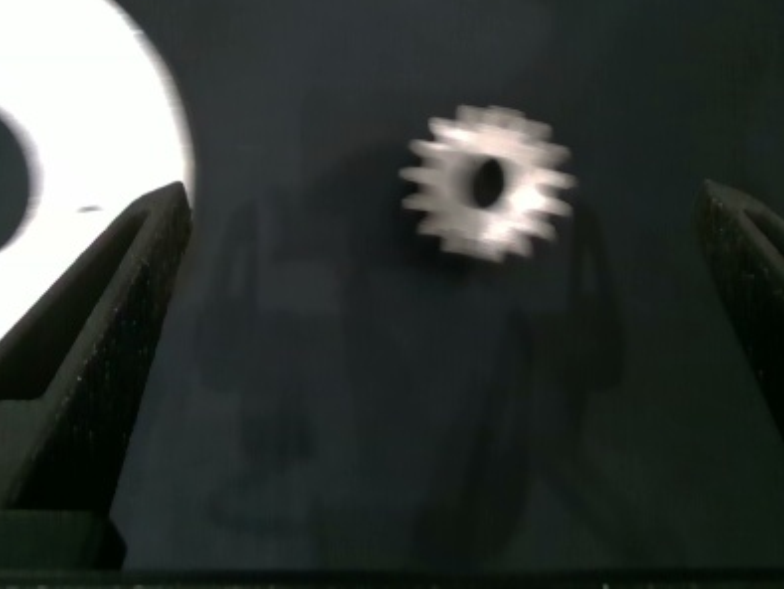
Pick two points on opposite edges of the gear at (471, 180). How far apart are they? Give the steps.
True size: about 4.3 cm
Endpoints: (405, 171), (556, 192)
Apparent size = sqrt((556 - 405)^2 + (192 - 171)^2) = 152 px
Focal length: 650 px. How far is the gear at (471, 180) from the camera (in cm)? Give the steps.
Distance = focal length * true size / apparent size = 650 * 4.3 / 152 = 18.4 cm
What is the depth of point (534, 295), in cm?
20.1
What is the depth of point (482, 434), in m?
0.205
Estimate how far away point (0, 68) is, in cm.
19.2
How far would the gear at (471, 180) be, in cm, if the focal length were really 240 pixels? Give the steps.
Distance = focal length * true size / apparent size = 240 * 4.3 / 152 = 6.8 cm
